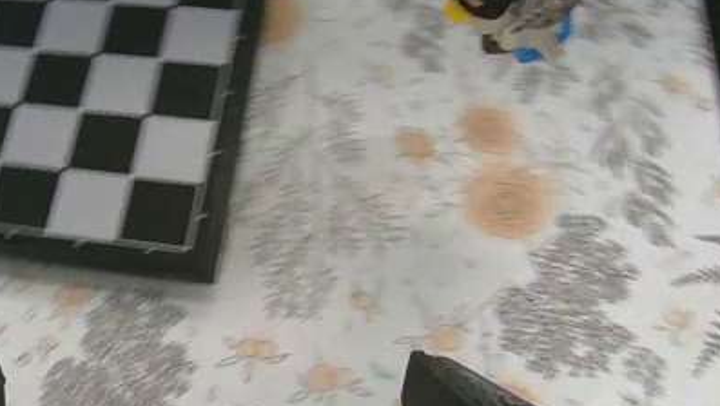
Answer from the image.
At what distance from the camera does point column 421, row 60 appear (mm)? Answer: 443 mm.
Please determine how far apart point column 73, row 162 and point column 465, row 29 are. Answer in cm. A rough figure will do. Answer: 22 cm.
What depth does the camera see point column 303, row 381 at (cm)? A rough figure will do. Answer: 36 cm.
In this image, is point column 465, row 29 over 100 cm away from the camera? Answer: No.
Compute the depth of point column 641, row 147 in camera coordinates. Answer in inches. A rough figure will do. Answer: 17 in.
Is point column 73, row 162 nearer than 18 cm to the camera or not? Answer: No.
